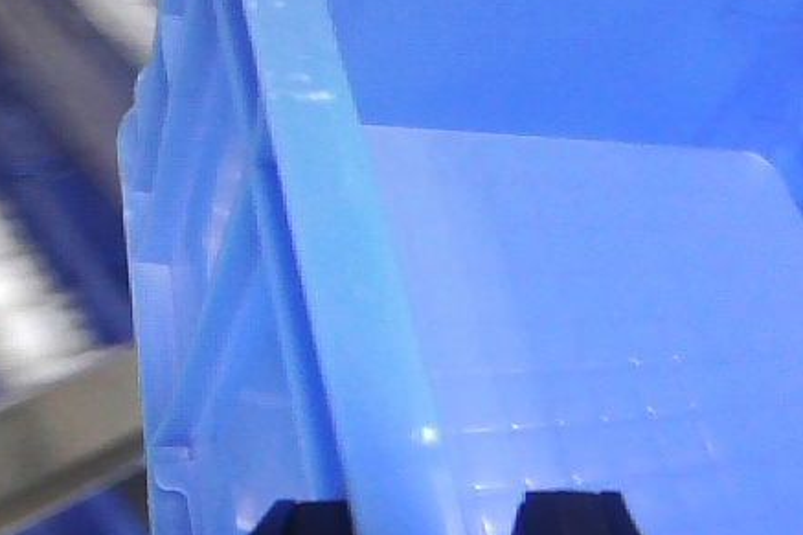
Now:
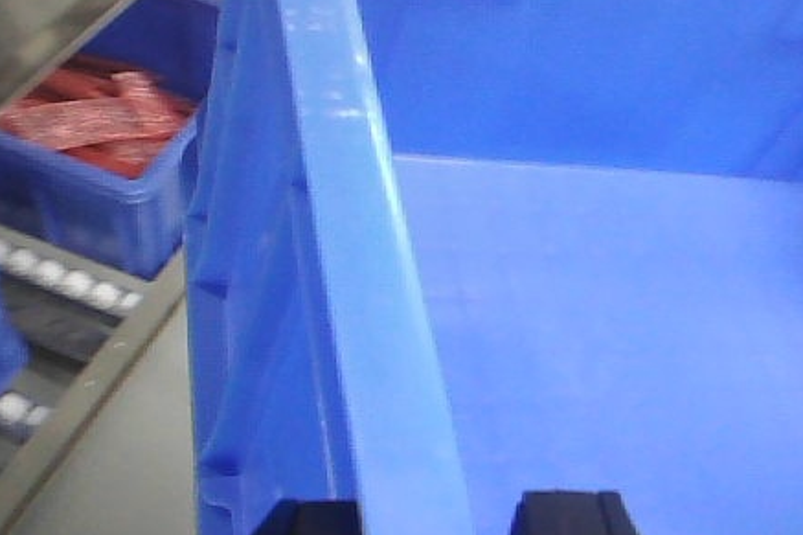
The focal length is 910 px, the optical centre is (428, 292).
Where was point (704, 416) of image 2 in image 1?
[660, 382]
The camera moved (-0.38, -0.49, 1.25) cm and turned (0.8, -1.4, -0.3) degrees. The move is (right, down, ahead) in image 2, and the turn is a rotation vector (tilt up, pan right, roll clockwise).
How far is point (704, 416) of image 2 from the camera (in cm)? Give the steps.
Match in image 1: (660, 382)
Lens distortion: small
Without the rotation = (660, 382) rotated by (-0.8, 1.4, 0.3) degrees = (684, 397)
Parallax in x = 684 - 704 = -20 px
Pixels from centre = 684 - 428 = 256 px
Depth = (focal length * move right - pixels from centre * move ahead) / parallax = (910 * (-0.38) - 256 * 1.25) / (-20) = (-345.8 - 320) / (-20) = -665.8 / (-20) = 33.3 cm
